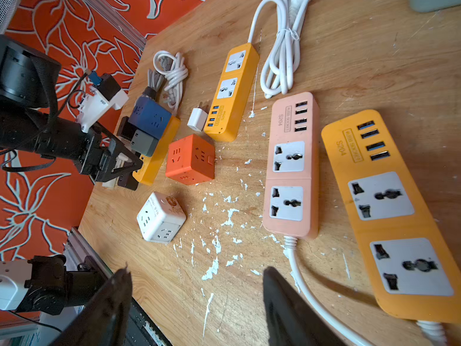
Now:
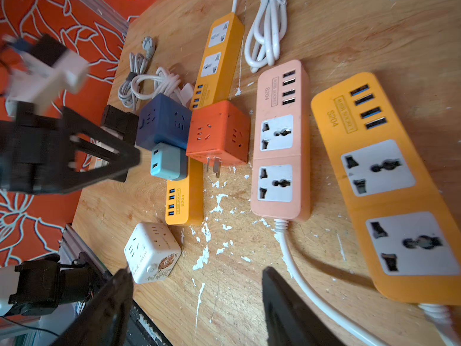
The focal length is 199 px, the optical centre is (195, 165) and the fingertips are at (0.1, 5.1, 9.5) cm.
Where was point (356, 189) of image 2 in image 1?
[361, 214]
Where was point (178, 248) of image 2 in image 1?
[187, 257]
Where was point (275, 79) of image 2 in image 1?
[288, 108]
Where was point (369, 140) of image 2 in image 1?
[374, 170]
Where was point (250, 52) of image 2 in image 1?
[265, 80]
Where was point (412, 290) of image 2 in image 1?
[411, 308]
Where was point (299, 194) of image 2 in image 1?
[309, 214]
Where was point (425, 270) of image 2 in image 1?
[423, 290]
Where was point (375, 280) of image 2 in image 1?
[377, 297]
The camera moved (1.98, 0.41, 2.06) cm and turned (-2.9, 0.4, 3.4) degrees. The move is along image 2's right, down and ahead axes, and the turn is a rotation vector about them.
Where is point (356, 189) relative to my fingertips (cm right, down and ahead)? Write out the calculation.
In image 1: (361, 214)
Lens distortion: small
With the camera's turn undone = (361, 214) rotated by (2.9, -0.4, -3.4) degrees = (359, 194)
Disparity in y = 194 − 189 = 5 px, too small to triangulate
Depth by eye ≈ 15.2 cm
Right of the camera = (x − centre x) × depth / focal length = (356 − 195) × 15.2 / 199 = 12.3 cm
Down from the camera = (y − centre y) × depth / focal length = (189 − 165) × 15.2 / 199 = 1.8 cm
From the fingertips = (right, down, depth) − fingertips = (12.3, 1.8, 15.2) − (0.1, 5.1, 9.5) = (12.2, -3.3, 5.7) cm
Between the fingers? no
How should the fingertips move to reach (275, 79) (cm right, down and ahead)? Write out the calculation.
In image 1: (288, 108)
Lens distortion: small, but non-square pixels can throw off triangulation
Depth by eye ≈ 22.5 cm
Right of the camera ≈ 9.0 cm
Down from the camera ≈ -9.0 cm
From the fingertips = (right, down, depth) − fingertips = (9.0, -9.0, 22.5) − (0.1, 5.1, 9.5) = (8.9, -14.1, 13.0) cm
Between the fingers? no
